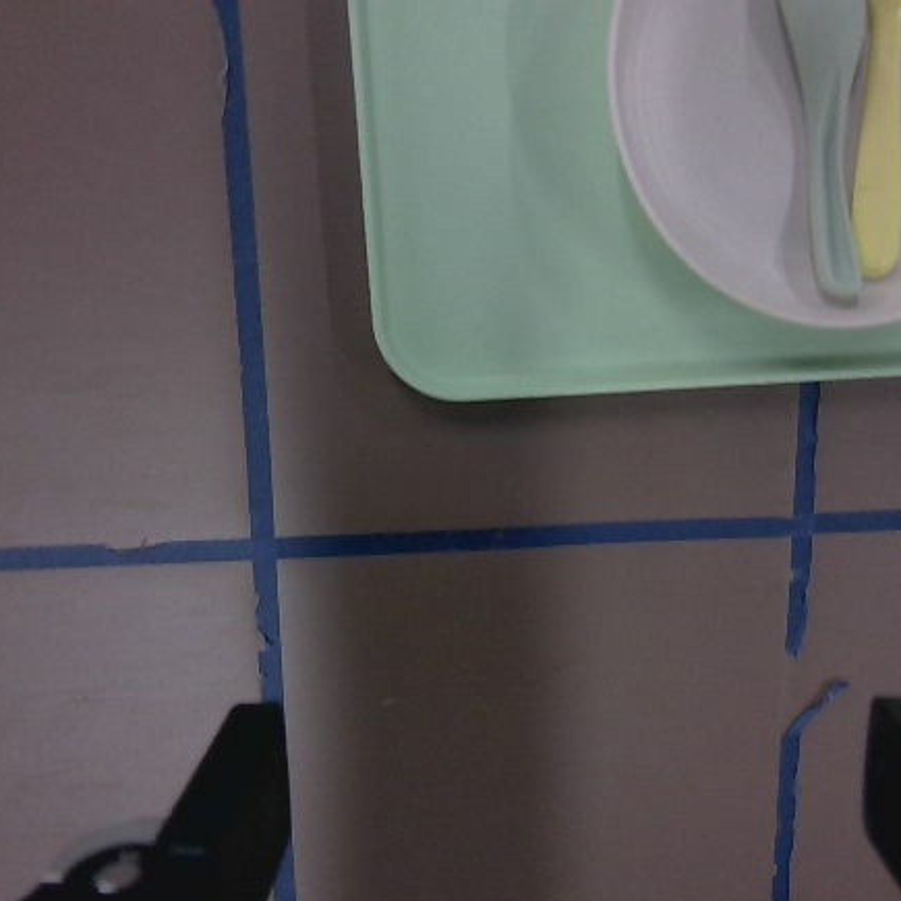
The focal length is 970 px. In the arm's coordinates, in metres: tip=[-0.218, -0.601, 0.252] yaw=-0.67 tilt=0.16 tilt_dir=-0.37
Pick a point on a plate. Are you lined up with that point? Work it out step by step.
Plate: at (701, 77)
Where the gripper would land: (451, 488)
Error right in the picture: about 0.102 m
Error up in the picture: about 0.163 m
Picture right, in the arm's axes = (cos(yaw), sin(yaw)) = (cos(-0.67), sin(-0.67)) = (0.784, -0.621)
Picture up, in the arm's axes = (-sin(yaw), cos(yaw)) = (0.621, 0.784)
Move = error right * picture right + error up * picture up = 0.102 * (0.784, -0.621) + 0.163 * (0.621, 0.784) = (0.181, 0.064) m
Target = tip + move = (-0.218, -0.601) + (0.181, 0.064) = (-0.037, -0.537) m
Length of the move = sqrt(0.181^2 + 0.064^2) = 0.192 m
Lined up (within 0.02 m)? 0.192 >= 0.02, so no
